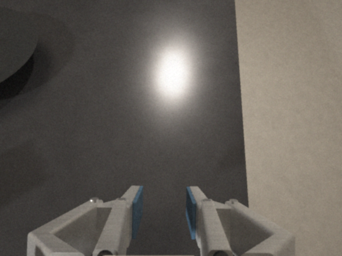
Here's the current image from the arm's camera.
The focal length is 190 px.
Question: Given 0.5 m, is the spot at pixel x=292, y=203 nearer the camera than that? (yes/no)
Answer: No.

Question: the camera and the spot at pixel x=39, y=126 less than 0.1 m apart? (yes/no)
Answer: No.

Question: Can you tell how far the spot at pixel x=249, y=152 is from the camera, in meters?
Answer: 1.15 m.

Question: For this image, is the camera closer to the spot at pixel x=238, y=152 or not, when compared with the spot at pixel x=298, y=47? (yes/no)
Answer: Yes.

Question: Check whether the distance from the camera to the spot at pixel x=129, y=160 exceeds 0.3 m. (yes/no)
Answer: No.

